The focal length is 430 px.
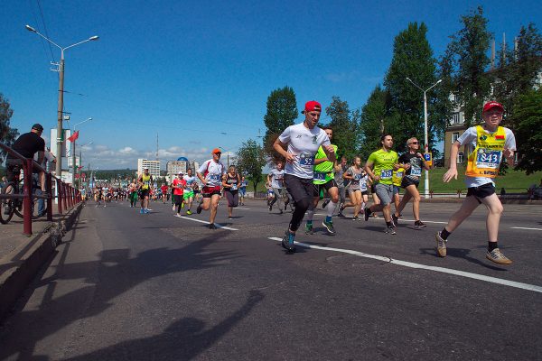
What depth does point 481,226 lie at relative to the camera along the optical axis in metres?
9.04

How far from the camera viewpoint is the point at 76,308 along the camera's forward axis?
348cm

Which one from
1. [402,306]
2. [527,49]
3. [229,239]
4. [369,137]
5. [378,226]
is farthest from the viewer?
[369,137]

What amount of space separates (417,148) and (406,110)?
47.7 metres

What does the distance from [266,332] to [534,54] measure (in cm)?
4222

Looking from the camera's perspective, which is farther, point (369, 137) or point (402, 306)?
point (369, 137)

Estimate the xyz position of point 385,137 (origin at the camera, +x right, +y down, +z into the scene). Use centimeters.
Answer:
(228, -86, 848)

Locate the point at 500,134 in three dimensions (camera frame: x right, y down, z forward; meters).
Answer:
(2.66, -0.54, 4.93)

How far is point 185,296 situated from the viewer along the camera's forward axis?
368cm

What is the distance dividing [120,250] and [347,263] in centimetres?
365

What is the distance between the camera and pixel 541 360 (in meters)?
2.24

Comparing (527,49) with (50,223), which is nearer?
(50,223)

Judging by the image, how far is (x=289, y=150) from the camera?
6.25m

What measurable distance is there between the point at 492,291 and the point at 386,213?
436 cm

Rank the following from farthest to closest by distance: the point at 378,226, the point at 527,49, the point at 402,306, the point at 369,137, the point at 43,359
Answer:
the point at 369,137 → the point at 527,49 → the point at 378,226 → the point at 402,306 → the point at 43,359

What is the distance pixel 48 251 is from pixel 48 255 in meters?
0.07

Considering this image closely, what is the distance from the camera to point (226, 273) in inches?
178

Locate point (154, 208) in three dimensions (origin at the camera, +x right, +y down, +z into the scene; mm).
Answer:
(-6787, 1599, 24688)

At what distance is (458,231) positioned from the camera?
7.89m

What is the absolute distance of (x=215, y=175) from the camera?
10.2 m

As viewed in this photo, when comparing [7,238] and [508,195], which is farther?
[508,195]

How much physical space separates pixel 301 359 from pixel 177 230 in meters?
7.30

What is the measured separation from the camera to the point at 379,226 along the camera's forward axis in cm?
927
